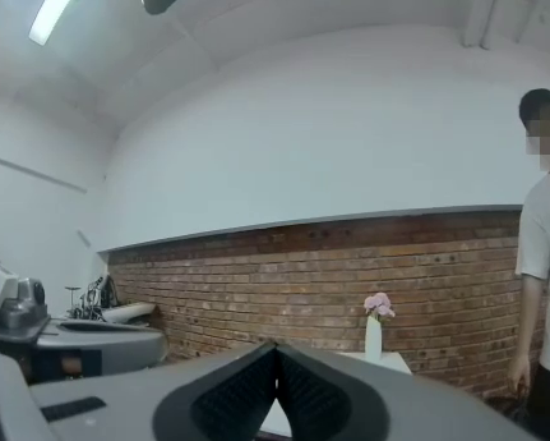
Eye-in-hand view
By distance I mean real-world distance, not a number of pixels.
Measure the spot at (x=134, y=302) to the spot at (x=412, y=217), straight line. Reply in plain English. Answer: The distance from the spot at (x=134, y=302) to the spot at (x=412, y=217) is 2.185 metres.
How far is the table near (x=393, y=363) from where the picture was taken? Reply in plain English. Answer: The z-distance from the camera to the table near (x=393, y=363) is 0.581 metres.
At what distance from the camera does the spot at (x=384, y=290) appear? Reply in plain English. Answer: The picture puts the spot at (x=384, y=290) at a depth of 0.800 metres.
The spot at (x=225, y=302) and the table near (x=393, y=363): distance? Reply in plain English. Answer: The 3D distance between the spot at (x=225, y=302) and the table near (x=393, y=363) comes to 0.961 metres.
